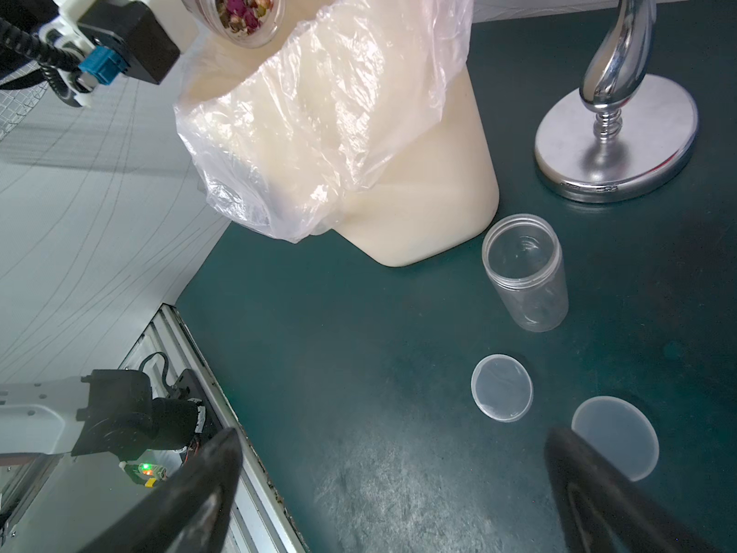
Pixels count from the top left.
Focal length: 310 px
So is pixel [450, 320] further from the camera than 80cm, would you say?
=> no
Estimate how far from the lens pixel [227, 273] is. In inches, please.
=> Approximately 25.1in.
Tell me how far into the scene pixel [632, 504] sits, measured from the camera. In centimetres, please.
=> I'd say 6.3cm.
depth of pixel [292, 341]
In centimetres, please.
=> The camera is 46.5cm from pixel [292, 341].
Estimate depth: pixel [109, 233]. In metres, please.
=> 0.600m.
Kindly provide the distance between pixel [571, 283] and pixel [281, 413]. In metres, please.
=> Around 0.379m, point to point.
